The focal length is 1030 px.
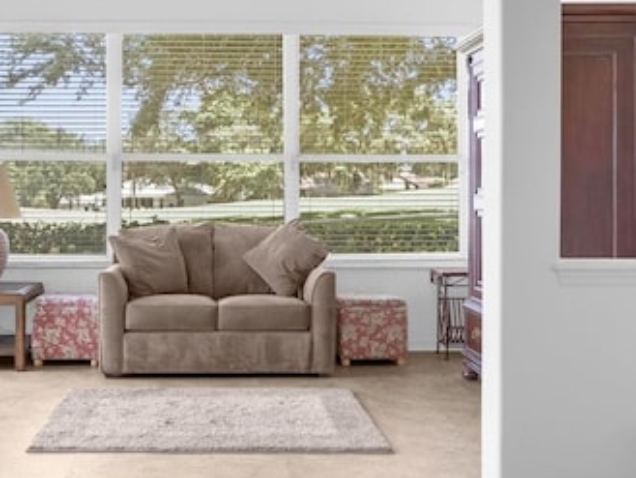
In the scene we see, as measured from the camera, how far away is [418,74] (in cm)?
776

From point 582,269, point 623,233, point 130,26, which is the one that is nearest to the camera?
point 582,269

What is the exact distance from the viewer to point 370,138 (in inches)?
307

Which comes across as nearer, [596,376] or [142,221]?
[596,376]

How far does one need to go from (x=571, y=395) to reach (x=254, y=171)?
436cm

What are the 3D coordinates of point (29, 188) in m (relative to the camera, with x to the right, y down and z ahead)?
(-2.14, -0.37, 7.48)

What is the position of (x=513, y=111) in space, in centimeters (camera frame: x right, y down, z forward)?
(67, -44, 361)

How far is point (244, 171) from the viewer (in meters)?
7.69

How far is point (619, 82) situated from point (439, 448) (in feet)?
7.61

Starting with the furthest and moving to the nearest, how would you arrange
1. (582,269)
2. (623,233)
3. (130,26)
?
(130,26), (623,233), (582,269)

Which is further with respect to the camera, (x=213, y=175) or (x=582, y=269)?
(x=213, y=175)

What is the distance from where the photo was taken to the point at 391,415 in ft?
18.3

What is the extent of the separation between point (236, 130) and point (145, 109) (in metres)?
0.70

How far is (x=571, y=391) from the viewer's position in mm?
3682

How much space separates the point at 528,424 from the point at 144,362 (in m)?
3.37

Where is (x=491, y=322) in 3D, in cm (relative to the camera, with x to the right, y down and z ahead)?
(60, 29, 371)

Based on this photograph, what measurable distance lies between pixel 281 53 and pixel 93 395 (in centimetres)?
304

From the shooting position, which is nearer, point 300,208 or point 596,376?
point 596,376

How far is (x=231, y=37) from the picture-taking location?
753 cm

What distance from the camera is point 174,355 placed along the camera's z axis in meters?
6.51

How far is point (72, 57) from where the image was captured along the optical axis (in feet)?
24.3

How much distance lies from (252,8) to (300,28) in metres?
0.38

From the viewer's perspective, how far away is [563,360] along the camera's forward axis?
12.0 ft
